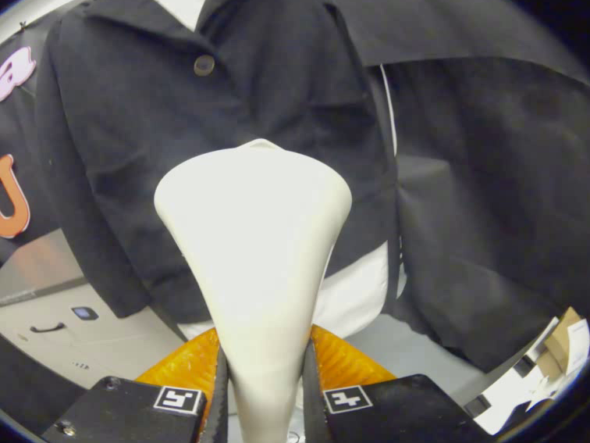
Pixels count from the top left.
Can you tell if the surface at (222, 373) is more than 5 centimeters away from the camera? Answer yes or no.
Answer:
Yes.
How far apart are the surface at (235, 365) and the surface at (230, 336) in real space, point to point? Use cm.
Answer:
~1.8 centimeters
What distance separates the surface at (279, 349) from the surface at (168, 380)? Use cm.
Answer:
I get 5.3 centimeters.
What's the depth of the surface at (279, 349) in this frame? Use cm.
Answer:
10.1 centimeters, roughly.
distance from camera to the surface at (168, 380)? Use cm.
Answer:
7.1 centimeters, roughly.
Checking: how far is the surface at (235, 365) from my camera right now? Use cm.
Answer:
Maybe 9.9 centimeters.
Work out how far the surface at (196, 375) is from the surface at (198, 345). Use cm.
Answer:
About 2.6 centimeters.
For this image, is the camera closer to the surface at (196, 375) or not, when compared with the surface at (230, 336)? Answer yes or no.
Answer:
Yes.
